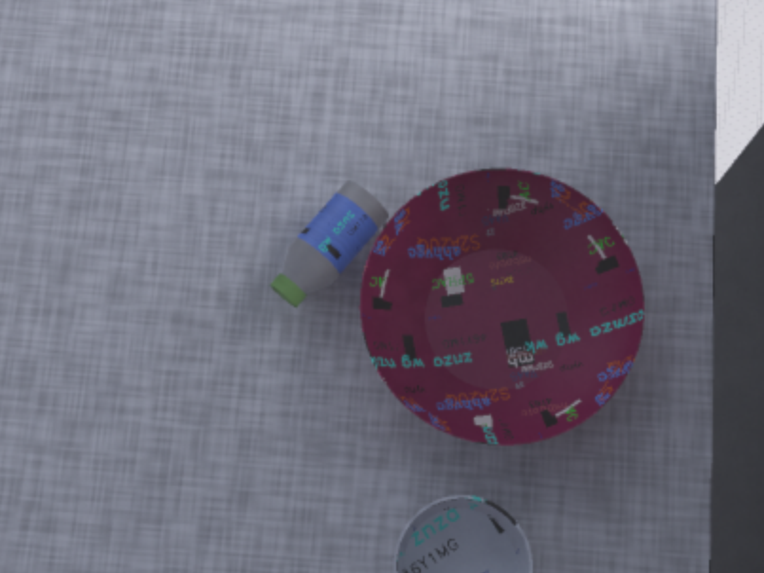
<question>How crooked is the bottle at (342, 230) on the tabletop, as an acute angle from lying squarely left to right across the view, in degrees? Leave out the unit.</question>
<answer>50</answer>
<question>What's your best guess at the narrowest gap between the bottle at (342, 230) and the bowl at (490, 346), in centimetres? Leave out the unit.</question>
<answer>2.3</answer>
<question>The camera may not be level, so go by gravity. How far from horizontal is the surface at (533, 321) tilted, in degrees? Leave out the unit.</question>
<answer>0</answer>
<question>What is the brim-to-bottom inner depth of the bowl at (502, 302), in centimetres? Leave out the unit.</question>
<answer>5.8</answer>
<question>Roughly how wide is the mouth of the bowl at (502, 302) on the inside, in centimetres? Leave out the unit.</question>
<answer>23.0</answer>
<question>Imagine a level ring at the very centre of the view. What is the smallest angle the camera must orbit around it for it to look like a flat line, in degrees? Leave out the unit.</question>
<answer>76</answer>
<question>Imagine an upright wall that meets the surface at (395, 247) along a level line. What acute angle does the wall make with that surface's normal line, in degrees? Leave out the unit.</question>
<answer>51</answer>
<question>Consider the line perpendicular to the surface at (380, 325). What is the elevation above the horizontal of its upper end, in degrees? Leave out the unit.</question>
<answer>40</answer>
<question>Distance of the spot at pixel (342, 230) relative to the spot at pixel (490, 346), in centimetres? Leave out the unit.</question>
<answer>16.1</answer>
